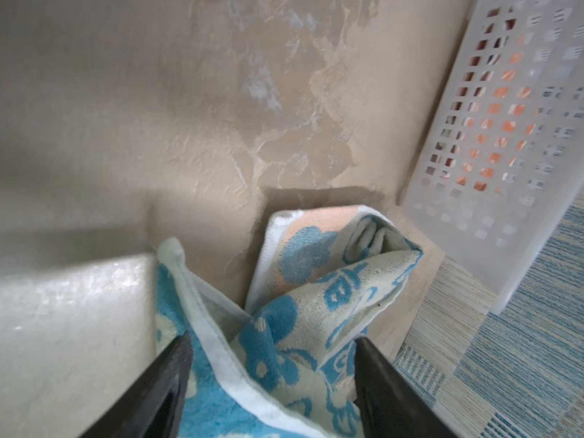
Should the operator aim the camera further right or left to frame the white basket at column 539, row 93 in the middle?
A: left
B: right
B

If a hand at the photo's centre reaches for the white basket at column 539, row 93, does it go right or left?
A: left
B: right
B

